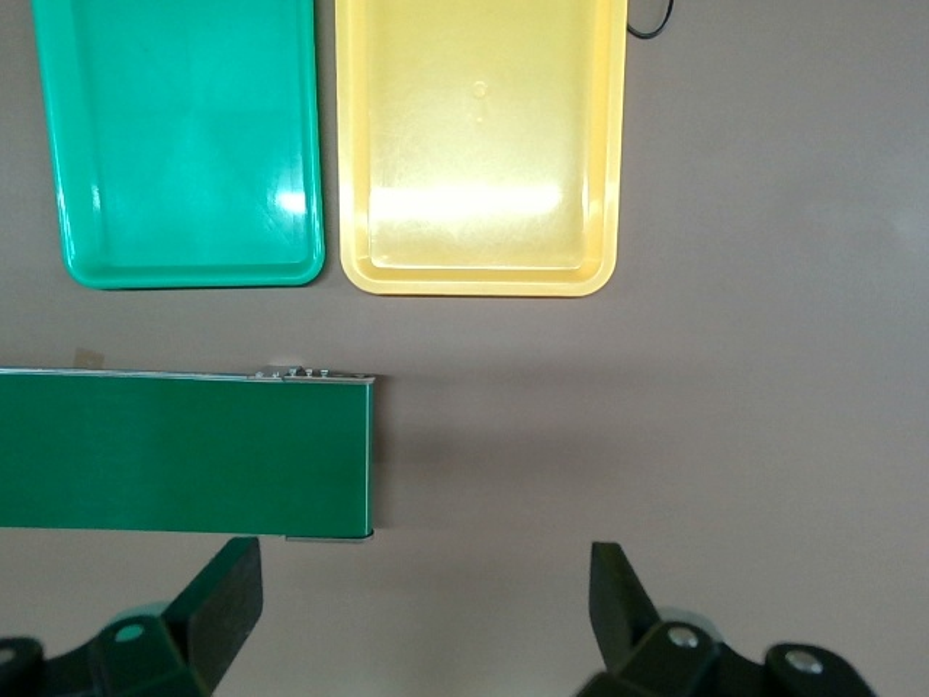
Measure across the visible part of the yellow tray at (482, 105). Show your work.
Physical span ≈ 26.5 cm
Opposite edges: (338, 148), (620, 148)
Span in the image = 620 - 338 = 282 px
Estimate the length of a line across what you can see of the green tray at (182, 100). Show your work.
Physical span ≈ 25.0 cm
Opposite edges: (51, 146), (317, 137)
Span in the image = √((317 - 51)² + (146 - 137)²) = 266 px
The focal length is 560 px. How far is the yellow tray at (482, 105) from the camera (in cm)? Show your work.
Depth = focal length × physical span / span in the image = 560 × 26.5 / 282 = 52.6 cm
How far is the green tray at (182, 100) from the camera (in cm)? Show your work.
Depth = focal length × physical span / span in the image = 560 × 25.0 / 266 = 52.6 cm
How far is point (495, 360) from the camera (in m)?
0.578
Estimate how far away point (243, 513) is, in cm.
52.7
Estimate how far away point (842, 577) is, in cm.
61.4
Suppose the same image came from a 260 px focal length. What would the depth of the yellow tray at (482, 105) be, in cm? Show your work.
Depth = focal length × physical span / span in the image = 260 × 26.5 / 282 = 24.4 cm
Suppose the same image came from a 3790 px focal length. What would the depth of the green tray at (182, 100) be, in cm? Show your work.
Depth = focal length × physical span / span in the image = 3790 × 25.0 / 266 = 356.2 cm
